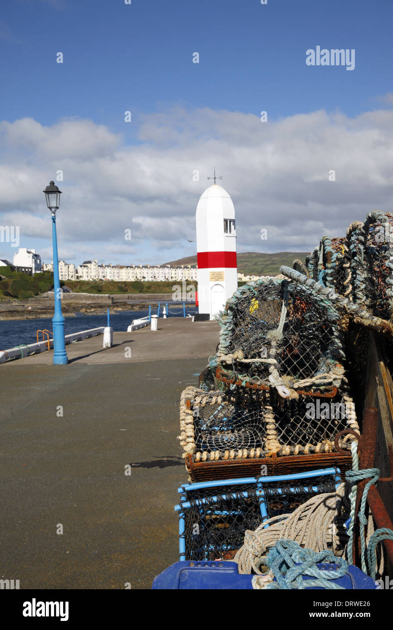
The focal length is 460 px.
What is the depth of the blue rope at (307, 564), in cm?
191.3
